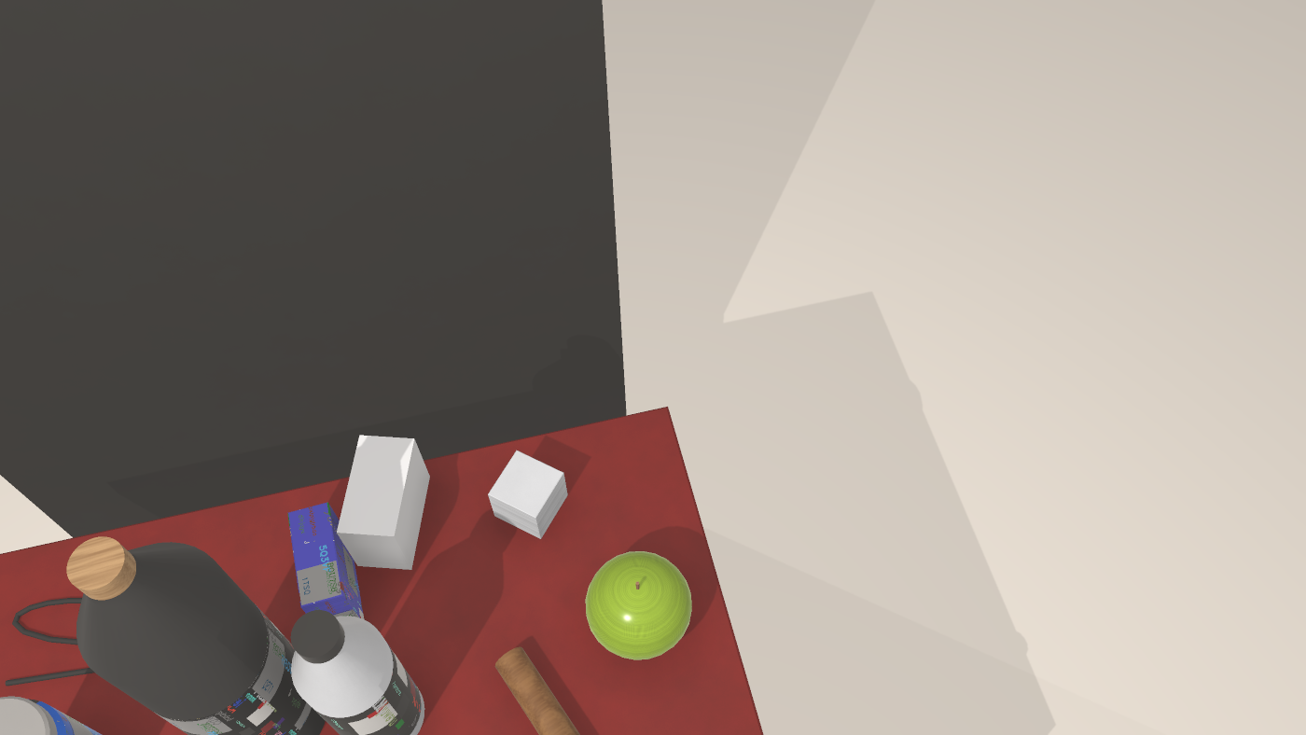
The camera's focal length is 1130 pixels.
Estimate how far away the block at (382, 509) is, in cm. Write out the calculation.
Actual span ≈ 10.6 cm
Edge pixels: (371, 566), (396, 438)
Apparent span = √((396 - 371)² + (566 - 438)²) = 130 px
Distance from the camera = focal length · actual span / apparent span = 1130 · 10.6 / 130 = 92.1 cm
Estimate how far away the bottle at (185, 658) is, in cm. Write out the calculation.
Actual span ≈ 8.9 cm
Edge pixels: (152, 709), (235, 584)
Apparent span = √((235 - 152)² + (709 - 584)²) = 150 px
Distance from the camera = focal length · actual span / apparent span = 1130 · 8.9 / 150 = 67.0 cm
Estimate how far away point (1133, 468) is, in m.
1.840
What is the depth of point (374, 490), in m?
0.886
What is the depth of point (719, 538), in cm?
178.3
